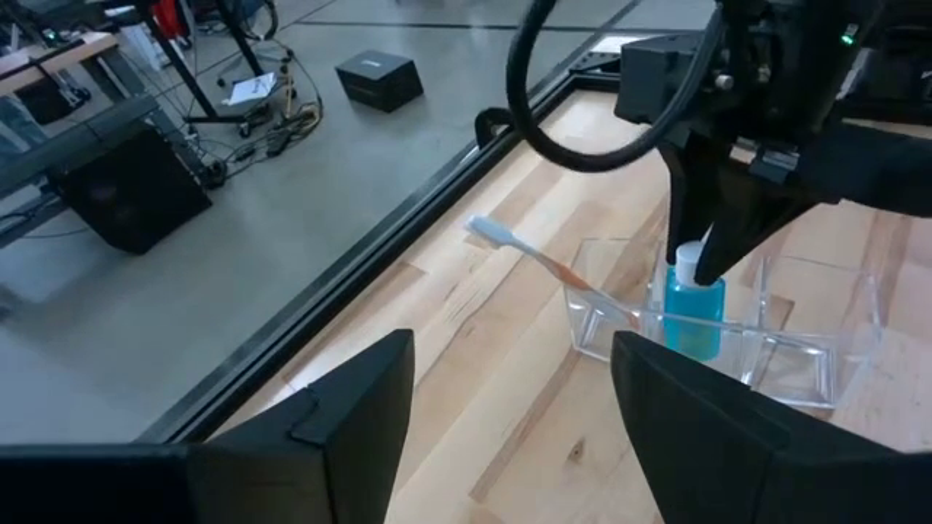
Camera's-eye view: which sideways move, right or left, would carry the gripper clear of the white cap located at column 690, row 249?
left
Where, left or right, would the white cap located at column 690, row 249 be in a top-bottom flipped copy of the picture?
right
